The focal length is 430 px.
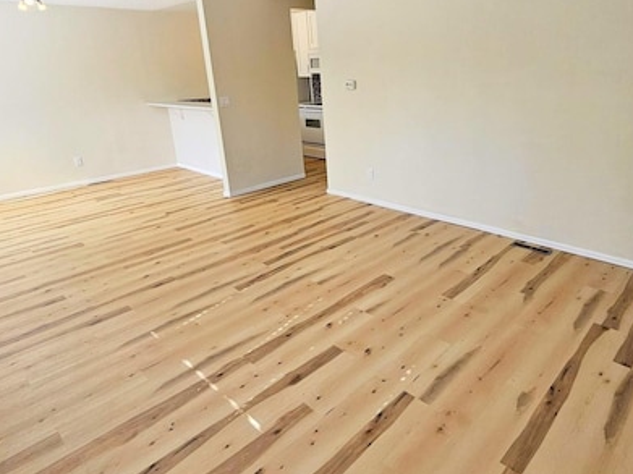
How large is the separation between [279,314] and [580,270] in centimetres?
200

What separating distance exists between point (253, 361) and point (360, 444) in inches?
29.4

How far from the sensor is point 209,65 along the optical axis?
4374 millimetres

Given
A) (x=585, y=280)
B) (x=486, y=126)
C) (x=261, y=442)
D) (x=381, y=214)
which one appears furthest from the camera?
(x=381, y=214)

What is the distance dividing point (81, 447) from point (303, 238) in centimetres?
211

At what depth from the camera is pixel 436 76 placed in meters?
3.34

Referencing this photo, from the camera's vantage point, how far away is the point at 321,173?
5.66m

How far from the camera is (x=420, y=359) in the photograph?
211 cm

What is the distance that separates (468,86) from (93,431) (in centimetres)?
308

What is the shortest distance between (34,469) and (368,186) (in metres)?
3.25

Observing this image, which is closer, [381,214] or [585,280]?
[585,280]

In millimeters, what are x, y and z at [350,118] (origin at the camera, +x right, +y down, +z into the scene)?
(364, -1196, 4224)

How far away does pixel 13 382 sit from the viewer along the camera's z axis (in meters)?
2.36

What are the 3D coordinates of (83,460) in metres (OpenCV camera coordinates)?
(-0.84, 0.82, 1.86)

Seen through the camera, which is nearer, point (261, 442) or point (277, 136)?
point (261, 442)

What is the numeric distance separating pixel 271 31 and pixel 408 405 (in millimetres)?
4211

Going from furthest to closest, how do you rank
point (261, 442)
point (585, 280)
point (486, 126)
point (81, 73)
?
point (81, 73), point (486, 126), point (585, 280), point (261, 442)

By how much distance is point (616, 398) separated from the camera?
67.6 inches

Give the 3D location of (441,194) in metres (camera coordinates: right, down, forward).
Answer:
(1.13, -0.38, 3.70)

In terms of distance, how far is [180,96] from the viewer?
6.63 metres

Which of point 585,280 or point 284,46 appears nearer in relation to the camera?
point 585,280

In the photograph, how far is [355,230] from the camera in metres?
3.76

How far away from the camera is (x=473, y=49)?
3.02 metres
